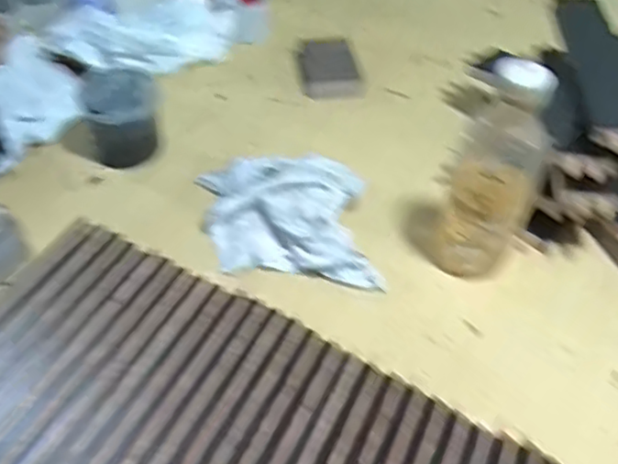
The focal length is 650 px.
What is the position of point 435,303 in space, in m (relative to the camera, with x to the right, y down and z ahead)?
(0.120, 0.068, 0.616)

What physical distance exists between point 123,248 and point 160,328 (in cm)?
9.5

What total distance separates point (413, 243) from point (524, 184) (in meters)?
0.132

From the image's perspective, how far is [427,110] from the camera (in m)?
0.816

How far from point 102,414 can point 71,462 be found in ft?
0.124

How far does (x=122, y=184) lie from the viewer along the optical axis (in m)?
0.695

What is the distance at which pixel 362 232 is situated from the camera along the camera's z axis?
67.6 cm

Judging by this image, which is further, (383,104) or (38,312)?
(383,104)

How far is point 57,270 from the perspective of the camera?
55.4cm

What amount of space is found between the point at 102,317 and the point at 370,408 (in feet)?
0.734

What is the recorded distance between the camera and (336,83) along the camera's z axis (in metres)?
0.840

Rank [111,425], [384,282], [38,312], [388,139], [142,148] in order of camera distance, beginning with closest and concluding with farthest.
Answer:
[111,425] < [38,312] < [384,282] < [142,148] < [388,139]

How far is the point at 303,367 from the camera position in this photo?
502 millimetres

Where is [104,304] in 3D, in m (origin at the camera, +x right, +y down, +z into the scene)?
(-0.166, 0.059, 0.531)

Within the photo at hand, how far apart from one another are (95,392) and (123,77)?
374 millimetres

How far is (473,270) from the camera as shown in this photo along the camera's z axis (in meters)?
0.633

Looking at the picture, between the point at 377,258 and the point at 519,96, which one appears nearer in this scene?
the point at 519,96

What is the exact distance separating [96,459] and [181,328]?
0.383ft

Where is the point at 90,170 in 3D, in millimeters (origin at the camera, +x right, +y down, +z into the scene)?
(-235, -67, 702)

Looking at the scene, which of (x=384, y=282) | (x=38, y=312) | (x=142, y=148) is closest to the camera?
(x=38, y=312)

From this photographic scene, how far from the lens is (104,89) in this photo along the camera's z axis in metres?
0.695

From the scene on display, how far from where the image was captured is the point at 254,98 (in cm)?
80.9
